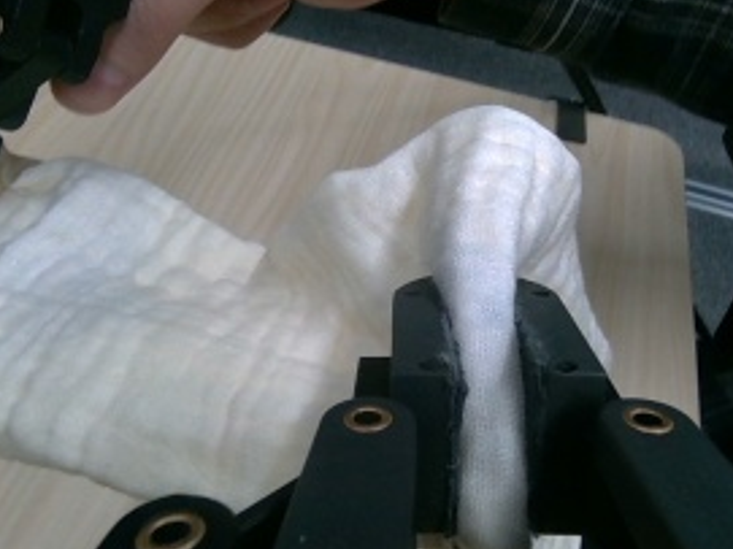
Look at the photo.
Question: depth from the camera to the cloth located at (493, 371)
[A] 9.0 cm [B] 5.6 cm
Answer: A

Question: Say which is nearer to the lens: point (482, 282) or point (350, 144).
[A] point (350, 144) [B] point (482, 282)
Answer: B

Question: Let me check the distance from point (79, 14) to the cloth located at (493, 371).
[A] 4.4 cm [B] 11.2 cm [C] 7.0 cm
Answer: B

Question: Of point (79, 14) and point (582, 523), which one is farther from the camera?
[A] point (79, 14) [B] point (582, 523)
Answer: A

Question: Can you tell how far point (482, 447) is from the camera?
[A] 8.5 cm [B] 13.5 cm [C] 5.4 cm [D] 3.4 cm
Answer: A

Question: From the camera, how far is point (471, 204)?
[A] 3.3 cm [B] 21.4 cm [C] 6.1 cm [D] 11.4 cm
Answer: D

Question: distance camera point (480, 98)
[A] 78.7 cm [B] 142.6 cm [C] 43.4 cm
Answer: C

